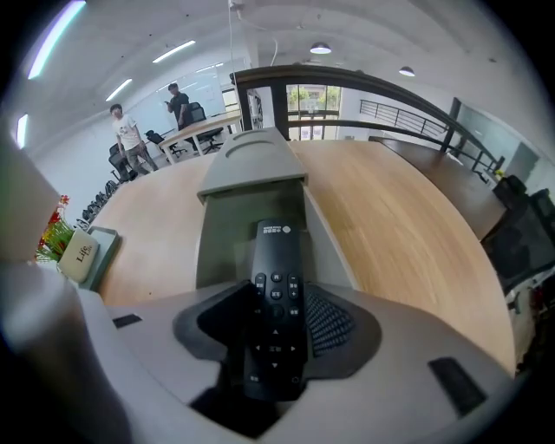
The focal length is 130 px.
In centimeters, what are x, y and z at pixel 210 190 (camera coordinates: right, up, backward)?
(-7.2, 3.0, -12.5)

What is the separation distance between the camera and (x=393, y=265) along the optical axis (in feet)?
0.392

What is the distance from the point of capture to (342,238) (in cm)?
15.0

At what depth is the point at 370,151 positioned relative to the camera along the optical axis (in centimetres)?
32.6

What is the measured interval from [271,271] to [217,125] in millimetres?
1548

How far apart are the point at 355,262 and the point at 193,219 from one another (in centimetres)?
24.0

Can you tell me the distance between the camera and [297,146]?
1.157 ft

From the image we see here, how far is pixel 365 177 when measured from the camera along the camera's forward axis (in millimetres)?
233

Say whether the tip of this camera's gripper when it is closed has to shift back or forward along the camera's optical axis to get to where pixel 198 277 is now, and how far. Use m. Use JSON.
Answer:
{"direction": "back", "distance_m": 0.022}

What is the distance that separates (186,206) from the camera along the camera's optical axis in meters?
0.219

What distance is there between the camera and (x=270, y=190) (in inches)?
5.24

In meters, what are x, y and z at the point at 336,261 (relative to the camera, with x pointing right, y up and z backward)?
(0.043, -0.032, -0.092)

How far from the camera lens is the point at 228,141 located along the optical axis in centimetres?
23.0

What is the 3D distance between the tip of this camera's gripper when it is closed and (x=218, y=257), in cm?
5.9

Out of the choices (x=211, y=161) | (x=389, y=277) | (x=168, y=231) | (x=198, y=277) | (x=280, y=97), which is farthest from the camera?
(x=280, y=97)

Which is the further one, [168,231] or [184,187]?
[184,187]

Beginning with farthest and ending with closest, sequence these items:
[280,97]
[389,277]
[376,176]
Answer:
[280,97] → [376,176] → [389,277]

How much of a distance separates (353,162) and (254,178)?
0.265m

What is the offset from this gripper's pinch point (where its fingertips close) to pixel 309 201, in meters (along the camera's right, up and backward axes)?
(0.035, 0.070, -0.016)

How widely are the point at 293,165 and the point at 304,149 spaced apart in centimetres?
23.8

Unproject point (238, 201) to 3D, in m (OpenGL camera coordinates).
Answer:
(-0.044, 0.018, -0.134)

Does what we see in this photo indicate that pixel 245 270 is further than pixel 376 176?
No

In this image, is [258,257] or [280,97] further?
[280,97]

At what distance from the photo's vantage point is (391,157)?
0.307 metres

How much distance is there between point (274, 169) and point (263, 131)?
0.623 ft

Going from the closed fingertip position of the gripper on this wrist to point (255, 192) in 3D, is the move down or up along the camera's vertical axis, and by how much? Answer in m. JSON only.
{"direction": "up", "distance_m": 0.081}

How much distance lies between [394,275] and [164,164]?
4.722 metres
